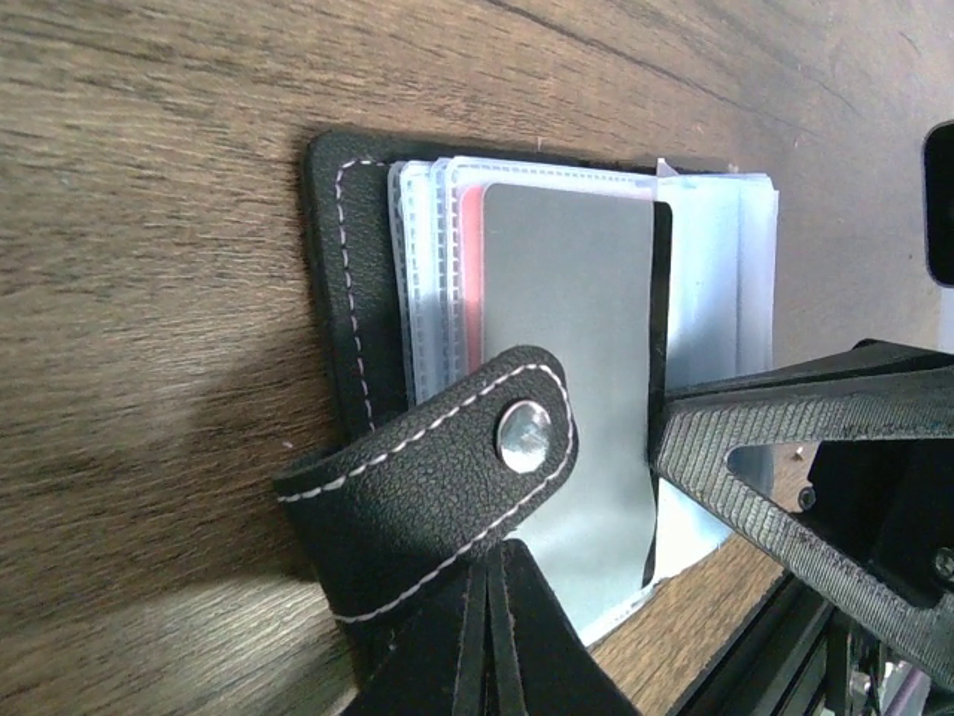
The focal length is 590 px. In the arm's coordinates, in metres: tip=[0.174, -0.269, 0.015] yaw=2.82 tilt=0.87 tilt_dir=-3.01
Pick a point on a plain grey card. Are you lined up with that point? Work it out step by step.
Plain grey card: pixel (568, 254)
Going straight down, the gripper lands at: (448, 560)
Gap right in the image ≈ 0.016 m
Gap up in the image ≈ 0.052 m
Image right, in the arm's axes = (cos(yaw), sin(yaw)) = (cos(2.82), sin(2.82)) = (-0.949, 0.316)
Image up, in the arm's axes = (-sin(yaw), cos(yaw)) = (-0.316, -0.949)
Move = gap right × image right + gap up × image up = 0.016 × (-0.949, 0.316) + 0.052 × (-0.316, -0.949) = (-0.032, -0.044) m
New position = tip + move = (0.174, -0.269) + (-0.032, -0.044) = (0.142, -0.313) m
Length of the move = √((-0.032)² + (-0.044)²) = 0.054 m
Lined up (within 0.02 m)? 0.054 ≥ 0.02, so no
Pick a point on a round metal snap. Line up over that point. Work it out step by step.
Round metal snap: pixel (525, 428)
Going straight down, the gripper lands at: (448, 560)
Gap right in the image ≈ -0.007 m (measured in the arm's xy plane; from this camera angle, the point appears right of the landing spot)
Gap up in the image ≈ 0.027 m
Image right, in the arm's axes = (cos(yaw), sin(yaw)) = (cos(2.82), sin(2.82)) = (-0.949, 0.316)
Image up, in the arm's axes = (-sin(yaw), cos(yaw)) = (-0.316, -0.949)
Move = gap right × image right + gap up × image up = -0.007 × (-0.949, 0.316) + 0.027 × (-0.316, -0.949) = (-0.002, -0.028) m
New position = tip + move = (0.174, -0.269) + (-0.002, -0.028) = (0.172, -0.297) m
Length of the move = √((-0.002)² + (-0.028)²) = 0.028 m
Lined up to begin with (within 0.02 m)? 0.028 ≥ 0.02, so no
